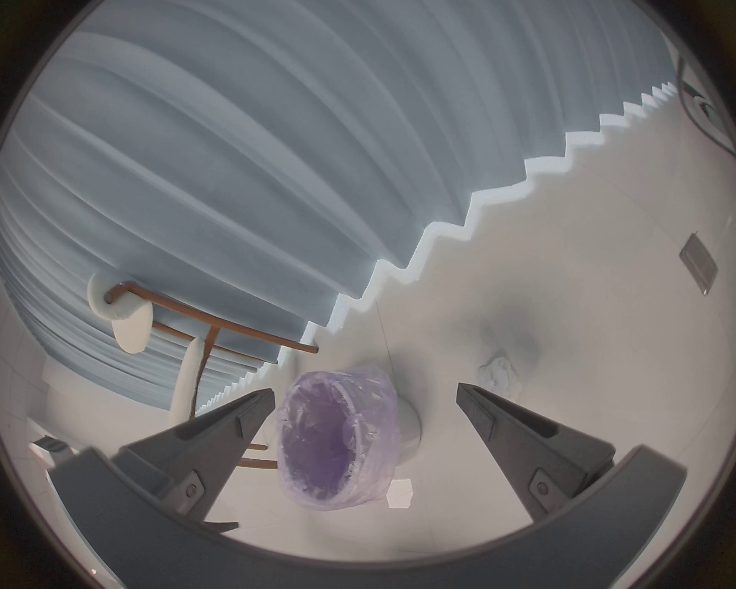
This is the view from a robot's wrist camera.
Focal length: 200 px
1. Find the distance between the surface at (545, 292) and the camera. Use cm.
That's 33.1cm.
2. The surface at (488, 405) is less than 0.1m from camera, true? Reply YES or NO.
YES
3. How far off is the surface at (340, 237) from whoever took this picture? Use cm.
I'd estimate 57.9cm.
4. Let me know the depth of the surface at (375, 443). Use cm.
It's about 24.9cm away.
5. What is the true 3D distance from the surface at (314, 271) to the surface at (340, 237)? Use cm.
Around 13.0cm.
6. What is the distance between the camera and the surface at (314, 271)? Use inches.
About 22.1in.
